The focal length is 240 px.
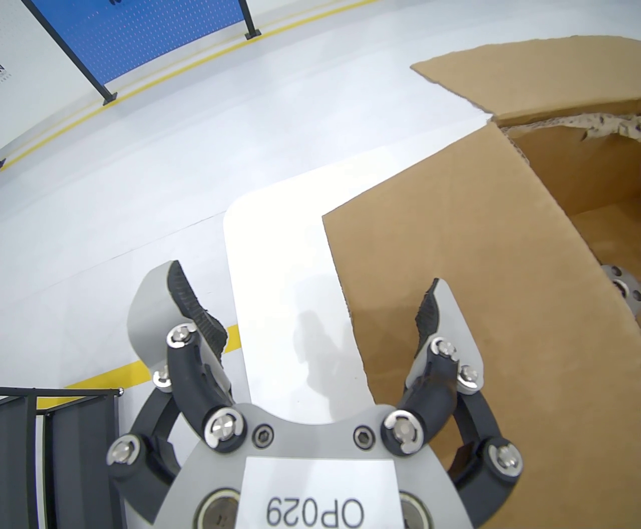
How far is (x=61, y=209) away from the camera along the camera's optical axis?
146.8 centimetres

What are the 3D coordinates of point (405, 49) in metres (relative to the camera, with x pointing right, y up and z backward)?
(0.633, 1.480, -1.518)

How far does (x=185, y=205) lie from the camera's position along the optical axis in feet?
4.175

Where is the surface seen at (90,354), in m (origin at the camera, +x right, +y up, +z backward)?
(-0.984, -0.377, -1.014)

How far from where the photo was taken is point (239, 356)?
0.866m

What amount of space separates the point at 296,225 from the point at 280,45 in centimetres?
229.6

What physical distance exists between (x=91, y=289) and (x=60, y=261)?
37.6cm

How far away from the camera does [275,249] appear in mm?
311

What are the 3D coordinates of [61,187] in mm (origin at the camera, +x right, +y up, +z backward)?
(-1769, 585, -1574)

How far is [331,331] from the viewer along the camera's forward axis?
25.8 cm

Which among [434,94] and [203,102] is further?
[203,102]

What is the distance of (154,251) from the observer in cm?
117.4

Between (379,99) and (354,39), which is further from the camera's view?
(354,39)

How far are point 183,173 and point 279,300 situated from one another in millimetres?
1442

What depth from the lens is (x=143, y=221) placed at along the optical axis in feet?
4.195

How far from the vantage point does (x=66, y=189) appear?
5.092 feet

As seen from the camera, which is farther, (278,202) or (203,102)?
(203,102)

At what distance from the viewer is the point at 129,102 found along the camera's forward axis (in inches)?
74.73

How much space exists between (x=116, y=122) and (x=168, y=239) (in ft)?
4.753

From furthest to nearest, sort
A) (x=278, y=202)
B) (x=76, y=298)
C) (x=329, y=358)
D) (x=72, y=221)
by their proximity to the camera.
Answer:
(x=72, y=221), (x=76, y=298), (x=278, y=202), (x=329, y=358)

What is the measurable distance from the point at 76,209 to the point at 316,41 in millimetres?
2073

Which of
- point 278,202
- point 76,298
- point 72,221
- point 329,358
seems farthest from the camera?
point 72,221

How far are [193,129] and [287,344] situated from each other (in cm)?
179.5
